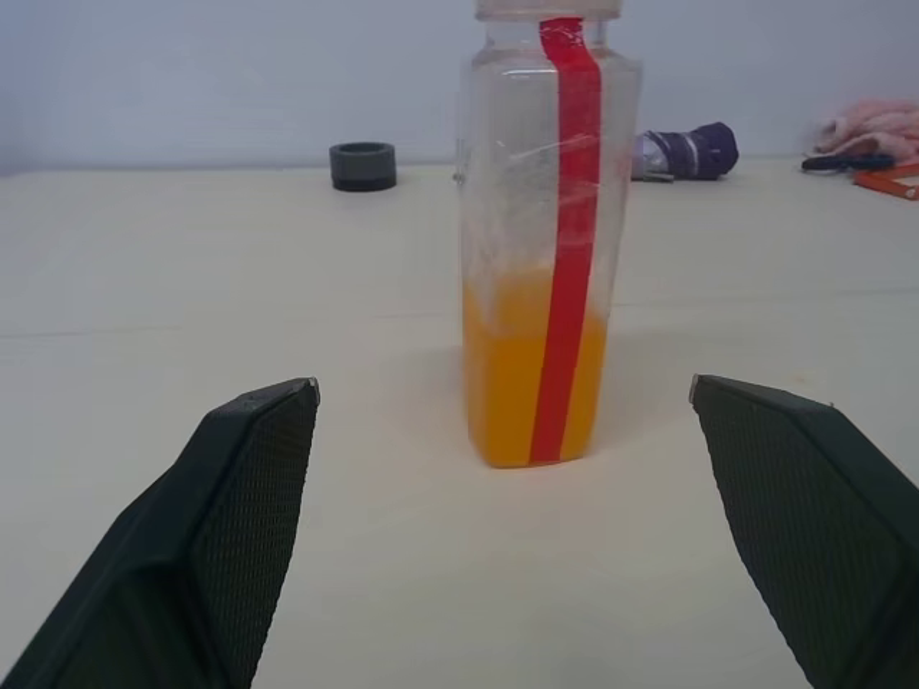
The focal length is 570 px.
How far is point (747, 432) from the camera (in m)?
0.086
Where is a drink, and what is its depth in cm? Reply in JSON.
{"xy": [506, 376], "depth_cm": 18.8}
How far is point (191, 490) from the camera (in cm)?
6.5
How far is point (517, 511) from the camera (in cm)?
18.7
